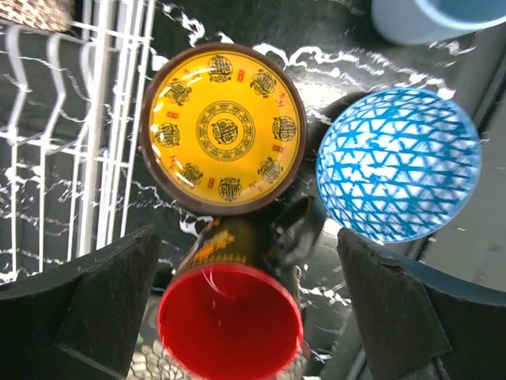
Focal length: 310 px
Prompt: Should the robot move its gripper left or right to line up with the yellow patterned plate at x=224, y=124?
1) right
2) left
Response: 2)

Prompt: In this image, would the blue patterned bowl at x=399, y=160 be right or left of the dark red-lined mug?
1) right
2) left
Response: 1)

Prompt: Moving the blue patterned bowl at x=399, y=160 toward the dark red-lined mug: up or down, as seen in the picture?
1) down
2) up
Response: 1)

Prompt: Would 200 mm of travel straight ahead put the fingertips short of the yellow patterned plate at x=224, y=124?
1) No
2) Yes
Response: 1)

Prompt: Tell me whether the dark red-lined mug needs to go down or up in the image to reach the yellow patterned plate at x=224, y=124.
1) down
2) up
Response: 2)

